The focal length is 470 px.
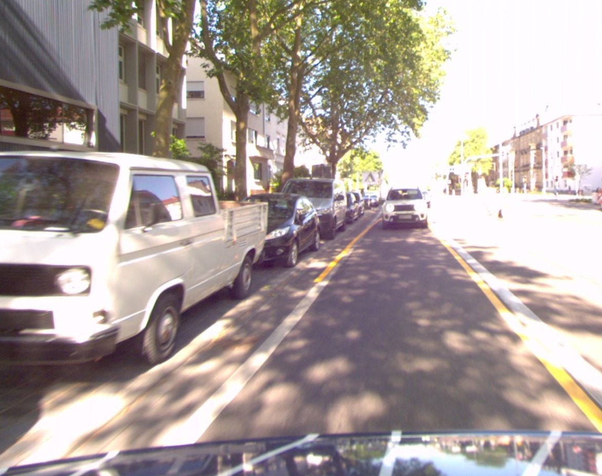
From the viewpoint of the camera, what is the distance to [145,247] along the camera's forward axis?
14.4 ft

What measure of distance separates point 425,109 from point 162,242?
1335 inches

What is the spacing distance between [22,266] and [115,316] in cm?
69

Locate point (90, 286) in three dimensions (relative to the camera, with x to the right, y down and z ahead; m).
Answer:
(-1.40, 0.32, 3.73)

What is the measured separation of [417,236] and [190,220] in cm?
1133

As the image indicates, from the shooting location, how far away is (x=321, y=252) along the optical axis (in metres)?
12.8

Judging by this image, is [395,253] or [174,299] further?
[395,253]

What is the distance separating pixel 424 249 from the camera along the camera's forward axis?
12377 mm

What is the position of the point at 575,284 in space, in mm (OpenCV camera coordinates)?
(4445, 779, 6981)

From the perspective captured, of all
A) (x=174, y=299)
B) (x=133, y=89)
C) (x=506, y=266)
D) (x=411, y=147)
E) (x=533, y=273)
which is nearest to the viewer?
(x=174, y=299)

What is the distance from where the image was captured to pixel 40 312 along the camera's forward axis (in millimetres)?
3702

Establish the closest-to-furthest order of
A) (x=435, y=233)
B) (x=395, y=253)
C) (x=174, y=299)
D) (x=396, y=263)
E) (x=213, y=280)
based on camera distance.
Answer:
(x=174, y=299)
(x=213, y=280)
(x=396, y=263)
(x=395, y=253)
(x=435, y=233)

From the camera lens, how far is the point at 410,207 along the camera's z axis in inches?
717

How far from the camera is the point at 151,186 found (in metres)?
4.66

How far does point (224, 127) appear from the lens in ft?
129

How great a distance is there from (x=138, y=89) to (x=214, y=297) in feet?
74.6

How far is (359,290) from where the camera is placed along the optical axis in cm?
803

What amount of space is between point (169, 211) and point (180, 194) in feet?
1.36

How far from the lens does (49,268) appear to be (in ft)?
12.2

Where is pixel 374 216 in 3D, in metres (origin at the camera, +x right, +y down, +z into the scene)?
(4.71, -1.33, 28.61)

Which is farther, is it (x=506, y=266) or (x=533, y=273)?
(x=506, y=266)

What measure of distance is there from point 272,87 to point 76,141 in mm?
20172

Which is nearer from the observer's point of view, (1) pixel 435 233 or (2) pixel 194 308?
(2) pixel 194 308
